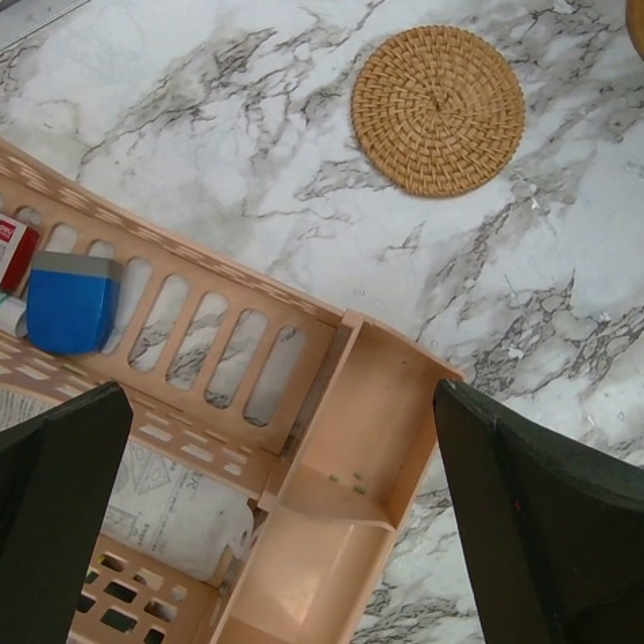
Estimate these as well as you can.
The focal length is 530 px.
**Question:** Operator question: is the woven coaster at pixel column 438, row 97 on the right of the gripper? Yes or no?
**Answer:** Yes.

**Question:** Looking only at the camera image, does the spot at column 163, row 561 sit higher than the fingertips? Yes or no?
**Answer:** No.

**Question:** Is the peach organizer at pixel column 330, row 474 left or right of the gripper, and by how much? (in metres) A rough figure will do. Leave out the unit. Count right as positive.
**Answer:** 0.02

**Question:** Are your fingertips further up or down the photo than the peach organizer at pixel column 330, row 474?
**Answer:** Up.

